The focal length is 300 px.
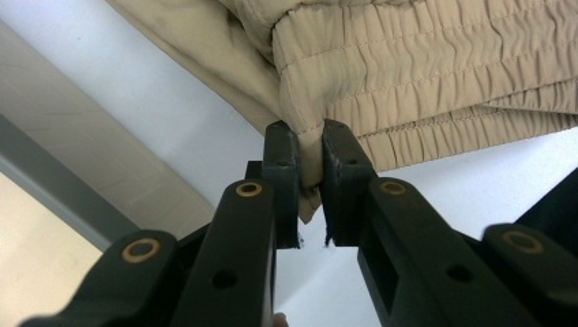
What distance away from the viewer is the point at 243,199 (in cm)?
6.9

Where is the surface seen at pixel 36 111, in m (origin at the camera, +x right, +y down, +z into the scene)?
(-0.104, -0.022, 0.120)

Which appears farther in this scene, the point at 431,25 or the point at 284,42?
the point at 431,25

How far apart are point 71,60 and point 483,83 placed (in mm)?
214

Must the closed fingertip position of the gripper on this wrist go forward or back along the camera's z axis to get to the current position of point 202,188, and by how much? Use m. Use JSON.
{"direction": "forward", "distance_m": 0.076}

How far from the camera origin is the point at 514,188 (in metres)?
0.182

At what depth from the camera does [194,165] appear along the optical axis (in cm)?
18.0

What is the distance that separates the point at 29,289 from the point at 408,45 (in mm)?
270

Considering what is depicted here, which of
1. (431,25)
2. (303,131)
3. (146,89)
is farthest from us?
(146,89)

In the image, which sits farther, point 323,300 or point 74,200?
point 323,300

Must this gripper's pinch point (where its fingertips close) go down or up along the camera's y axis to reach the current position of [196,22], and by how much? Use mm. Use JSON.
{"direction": "up", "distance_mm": 48}

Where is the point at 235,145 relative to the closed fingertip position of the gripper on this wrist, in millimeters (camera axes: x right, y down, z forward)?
(-37, -7, 70)

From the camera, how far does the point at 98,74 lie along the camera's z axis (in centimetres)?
16.9

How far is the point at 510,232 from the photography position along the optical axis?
0.198ft

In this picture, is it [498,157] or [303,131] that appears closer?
[303,131]

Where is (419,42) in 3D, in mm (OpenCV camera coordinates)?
(55, -51, 125)

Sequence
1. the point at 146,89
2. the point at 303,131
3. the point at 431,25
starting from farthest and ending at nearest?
the point at 146,89 → the point at 431,25 → the point at 303,131

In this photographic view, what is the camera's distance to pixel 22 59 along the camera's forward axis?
146 mm

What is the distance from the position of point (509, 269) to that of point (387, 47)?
0.099 metres

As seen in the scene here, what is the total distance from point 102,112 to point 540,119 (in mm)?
227

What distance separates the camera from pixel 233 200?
0.069m

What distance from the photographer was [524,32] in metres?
0.126

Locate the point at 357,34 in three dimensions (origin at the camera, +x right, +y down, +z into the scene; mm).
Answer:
(29, -54, 124)

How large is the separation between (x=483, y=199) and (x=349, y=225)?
5.78 inches

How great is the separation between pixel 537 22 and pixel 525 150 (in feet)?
0.266

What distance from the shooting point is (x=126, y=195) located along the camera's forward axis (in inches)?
4.83

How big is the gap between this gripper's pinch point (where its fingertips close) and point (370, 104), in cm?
4.4
